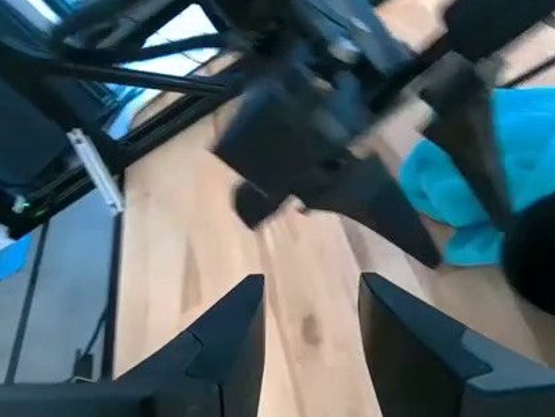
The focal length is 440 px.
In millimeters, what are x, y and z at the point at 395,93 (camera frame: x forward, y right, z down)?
(234, 63, -62)

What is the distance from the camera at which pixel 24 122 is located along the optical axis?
2943 mm

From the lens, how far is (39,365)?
200.4cm

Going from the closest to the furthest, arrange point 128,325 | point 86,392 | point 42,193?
point 86,392 → point 128,325 → point 42,193

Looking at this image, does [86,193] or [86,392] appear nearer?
[86,392]

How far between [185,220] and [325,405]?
329 millimetres

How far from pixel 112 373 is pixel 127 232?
0.223 metres

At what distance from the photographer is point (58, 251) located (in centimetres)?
251.0

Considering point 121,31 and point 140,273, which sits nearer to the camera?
point 140,273

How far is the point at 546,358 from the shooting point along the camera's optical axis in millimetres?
296

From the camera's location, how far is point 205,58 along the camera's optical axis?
89.1 cm

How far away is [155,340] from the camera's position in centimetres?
50.2

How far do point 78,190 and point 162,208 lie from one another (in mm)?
252

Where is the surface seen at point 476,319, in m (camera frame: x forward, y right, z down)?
(0.344, 0.159, 0.088)

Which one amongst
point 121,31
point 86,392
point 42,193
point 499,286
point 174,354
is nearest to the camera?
point 86,392

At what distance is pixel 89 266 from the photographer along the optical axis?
2.260 metres

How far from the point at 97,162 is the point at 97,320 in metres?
0.270

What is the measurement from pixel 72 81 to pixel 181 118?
0.595ft

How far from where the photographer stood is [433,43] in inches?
8.66

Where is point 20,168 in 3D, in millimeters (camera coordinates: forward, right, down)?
(3046, -1820, -286)

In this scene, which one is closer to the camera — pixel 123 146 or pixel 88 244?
pixel 123 146

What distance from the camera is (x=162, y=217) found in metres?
0.635

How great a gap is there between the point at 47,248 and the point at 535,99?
275.0 cm
